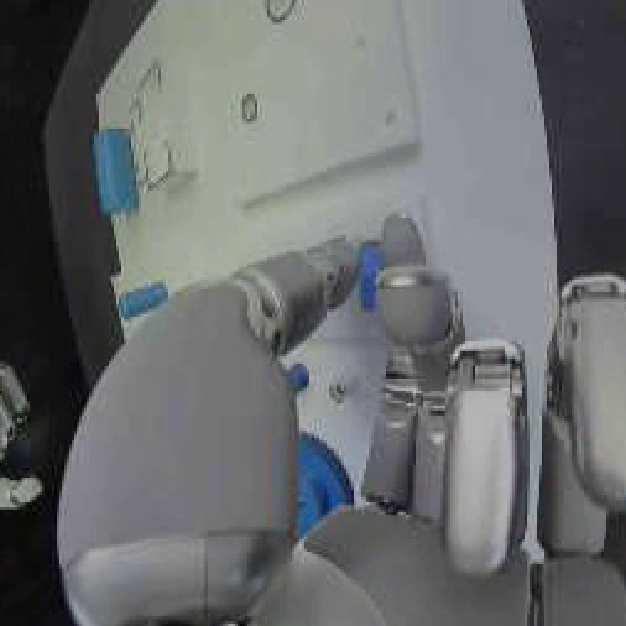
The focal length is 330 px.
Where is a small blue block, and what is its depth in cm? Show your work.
Position in the image: (112, 144)
Opposite edges: (109, 128), (120, 212)
Span in the image = √((120 - 109)² + (212 - 128)²) = 85 px
True span ≈ 6.3 cm
Depth = focal length · true span / span in the image = 330 · 6.3 / 85 = 24.5 cm
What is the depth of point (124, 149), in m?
0.244
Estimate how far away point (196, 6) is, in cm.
18.3
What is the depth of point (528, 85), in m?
0.110
